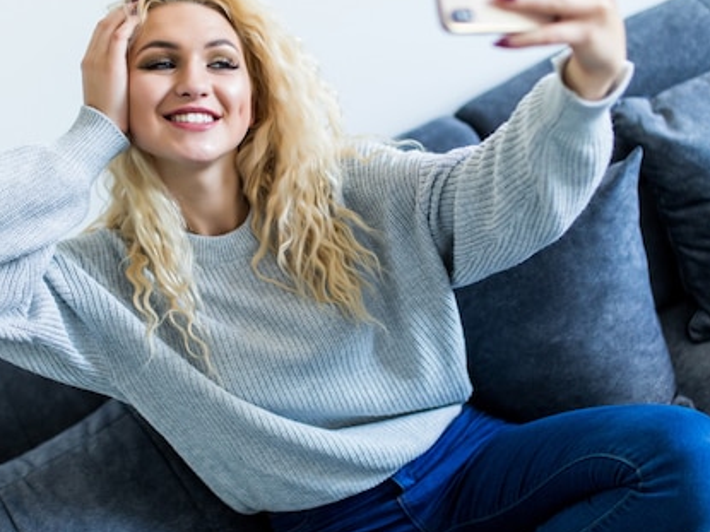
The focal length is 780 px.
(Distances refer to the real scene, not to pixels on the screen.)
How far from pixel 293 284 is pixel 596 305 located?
502 millimetres

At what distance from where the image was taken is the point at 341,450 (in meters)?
1.12

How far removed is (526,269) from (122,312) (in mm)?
637

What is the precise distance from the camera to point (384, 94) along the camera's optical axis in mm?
1575

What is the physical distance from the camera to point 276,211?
1148 mm

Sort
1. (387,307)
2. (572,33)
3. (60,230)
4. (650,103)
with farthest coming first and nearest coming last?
1. (650,103)
2. (387,307)
3. (60,230)
4. (572,33)

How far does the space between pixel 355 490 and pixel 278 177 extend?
1.57 ft

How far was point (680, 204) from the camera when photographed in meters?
1.41

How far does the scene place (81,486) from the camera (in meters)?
1.17

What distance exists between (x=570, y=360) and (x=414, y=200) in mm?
415

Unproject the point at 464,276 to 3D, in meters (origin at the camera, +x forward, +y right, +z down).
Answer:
(1.09, 0.15, 0.01)

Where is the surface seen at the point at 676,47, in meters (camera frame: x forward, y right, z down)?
(1.53, 0.62, -0.42)

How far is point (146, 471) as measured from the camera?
121 cm

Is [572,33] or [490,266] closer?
[572,33]

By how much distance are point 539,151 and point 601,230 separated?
18.0 inches

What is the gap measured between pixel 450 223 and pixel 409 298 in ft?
0.48

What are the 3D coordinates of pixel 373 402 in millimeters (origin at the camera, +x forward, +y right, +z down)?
(1167, 27, 204)

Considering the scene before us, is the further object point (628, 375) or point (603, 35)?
point (628, 375)

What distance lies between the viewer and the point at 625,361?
131 cm

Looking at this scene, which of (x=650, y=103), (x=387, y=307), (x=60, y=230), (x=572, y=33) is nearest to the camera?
(x=572, y=33)

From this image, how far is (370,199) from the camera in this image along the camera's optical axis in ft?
3.78

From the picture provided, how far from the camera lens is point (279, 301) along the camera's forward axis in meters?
1.15

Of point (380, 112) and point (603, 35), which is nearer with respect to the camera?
point (603, 35)
